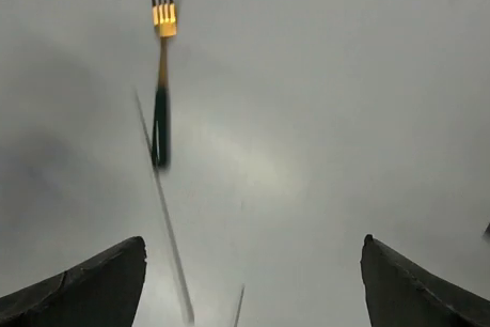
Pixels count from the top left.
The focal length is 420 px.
Input: Tell me how much farther the gripper must advance to line up with the gold fork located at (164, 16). I need it in inches.
Output: 13.2 inches
Input: Robot, how far are your fingertips from the thin white stick located at (174, 255) in inches?
Output: 10.5 inches
Input: What side-to-side motion aligns the claw with the gold fork in inches?
Output: Left 4.0 inches
